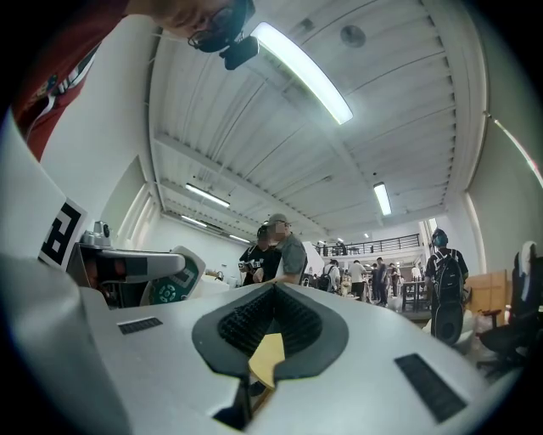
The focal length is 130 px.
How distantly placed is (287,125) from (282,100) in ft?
1.18

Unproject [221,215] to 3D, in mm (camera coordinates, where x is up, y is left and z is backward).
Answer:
(93, 1982, -4703)

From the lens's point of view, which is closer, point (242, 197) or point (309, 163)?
point (309, 163)

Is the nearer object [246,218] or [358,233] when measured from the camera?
[358,233]

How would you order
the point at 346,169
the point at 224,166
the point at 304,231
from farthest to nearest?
1. the point at 304,231
2. the point at 224,166
3. the point at 346,169

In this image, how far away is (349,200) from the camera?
2878 mm

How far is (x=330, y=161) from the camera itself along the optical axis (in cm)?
204.4

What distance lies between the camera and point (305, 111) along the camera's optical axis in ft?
4.33

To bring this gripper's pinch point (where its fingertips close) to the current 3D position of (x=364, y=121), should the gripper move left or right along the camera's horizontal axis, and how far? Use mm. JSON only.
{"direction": "right", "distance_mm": 1243}

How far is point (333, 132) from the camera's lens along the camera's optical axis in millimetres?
1465

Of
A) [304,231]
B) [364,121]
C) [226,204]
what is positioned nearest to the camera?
[364,121]

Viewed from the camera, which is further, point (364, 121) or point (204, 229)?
point (204, 229)

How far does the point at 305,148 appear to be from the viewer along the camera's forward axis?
1913 millimetres

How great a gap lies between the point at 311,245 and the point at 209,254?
157.65 inches

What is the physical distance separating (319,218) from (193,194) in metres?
4.17

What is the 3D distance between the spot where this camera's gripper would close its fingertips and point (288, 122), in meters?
2.04

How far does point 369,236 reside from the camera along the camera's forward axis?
4.08m

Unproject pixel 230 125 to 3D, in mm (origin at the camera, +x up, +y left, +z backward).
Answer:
(1453, 681, -1704)

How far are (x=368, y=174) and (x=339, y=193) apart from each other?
0.78 metres

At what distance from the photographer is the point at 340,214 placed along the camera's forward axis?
3.54 m

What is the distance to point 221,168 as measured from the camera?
2.46 m

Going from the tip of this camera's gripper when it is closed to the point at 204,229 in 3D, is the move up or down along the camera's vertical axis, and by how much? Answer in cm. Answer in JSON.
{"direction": "down", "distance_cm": 43.4}

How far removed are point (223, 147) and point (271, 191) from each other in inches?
59.25

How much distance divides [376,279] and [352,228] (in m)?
2.07

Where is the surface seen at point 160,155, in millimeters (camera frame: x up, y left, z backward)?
(1523, 2739, -2328)

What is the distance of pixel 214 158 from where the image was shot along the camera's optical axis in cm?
237.6

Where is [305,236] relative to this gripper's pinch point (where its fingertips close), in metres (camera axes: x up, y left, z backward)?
(-0.651, -1.210, -4.582)
